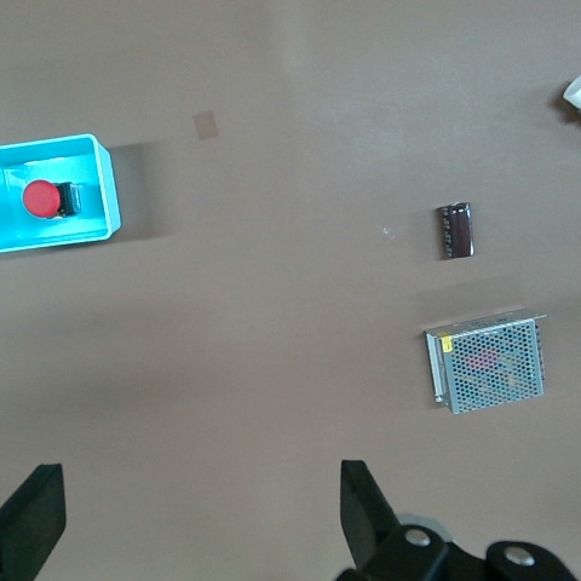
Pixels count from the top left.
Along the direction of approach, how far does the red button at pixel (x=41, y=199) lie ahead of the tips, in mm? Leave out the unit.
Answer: 335
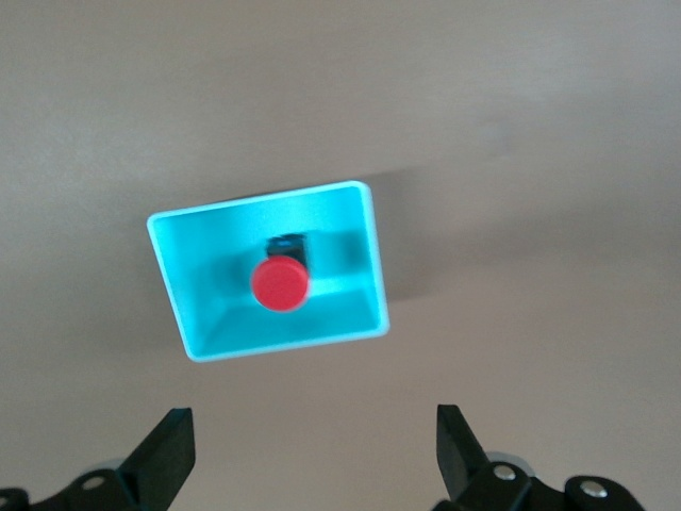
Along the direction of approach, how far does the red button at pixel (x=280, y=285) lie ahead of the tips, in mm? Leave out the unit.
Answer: 107
